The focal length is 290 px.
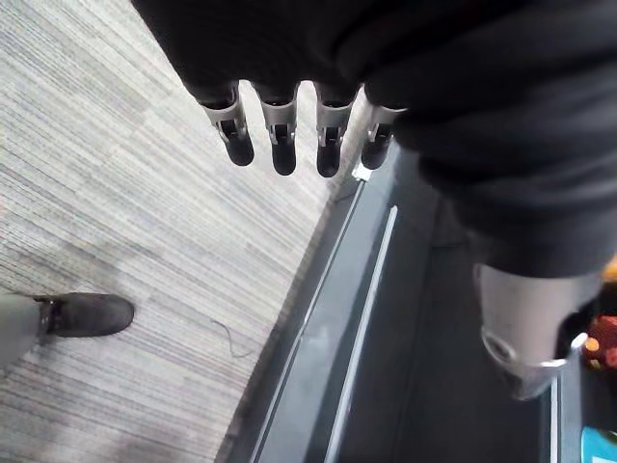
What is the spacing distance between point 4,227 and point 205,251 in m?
0.291

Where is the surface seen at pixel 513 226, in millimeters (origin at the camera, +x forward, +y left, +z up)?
(62, -41, 3)

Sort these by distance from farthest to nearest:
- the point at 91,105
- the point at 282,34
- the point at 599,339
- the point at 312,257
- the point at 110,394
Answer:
1. the point at 312,257
2. the point at 91,105
3. the point at 110,394
4. the point at 599,339
5. the point at 282,34

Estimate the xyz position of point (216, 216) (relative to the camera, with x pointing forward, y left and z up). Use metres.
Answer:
(0.621, 0.215, 0.049)

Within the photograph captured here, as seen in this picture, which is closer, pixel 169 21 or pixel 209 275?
pixel 169 21

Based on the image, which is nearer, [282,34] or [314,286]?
[282,34]

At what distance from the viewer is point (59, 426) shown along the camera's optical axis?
417mm

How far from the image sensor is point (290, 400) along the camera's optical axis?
496mm

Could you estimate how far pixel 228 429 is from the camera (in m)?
0.544

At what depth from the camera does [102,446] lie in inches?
17.29

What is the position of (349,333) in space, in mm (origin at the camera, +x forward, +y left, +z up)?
(595, -64, -190)

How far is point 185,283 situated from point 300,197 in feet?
1.140

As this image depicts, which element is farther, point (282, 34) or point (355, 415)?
point (355, 415)

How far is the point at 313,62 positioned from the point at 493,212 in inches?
2.19

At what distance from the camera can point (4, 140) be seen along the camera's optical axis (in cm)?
44.3

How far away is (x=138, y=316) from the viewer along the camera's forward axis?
1.646 feet

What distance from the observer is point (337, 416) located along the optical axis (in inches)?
21.31

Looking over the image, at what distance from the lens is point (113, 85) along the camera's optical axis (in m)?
0.552

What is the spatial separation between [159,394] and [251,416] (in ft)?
0.533

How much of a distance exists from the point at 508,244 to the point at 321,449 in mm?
576

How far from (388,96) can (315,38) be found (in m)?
0.020

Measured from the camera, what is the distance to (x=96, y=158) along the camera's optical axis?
515 mm

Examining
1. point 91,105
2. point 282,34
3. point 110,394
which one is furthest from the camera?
point 91,105
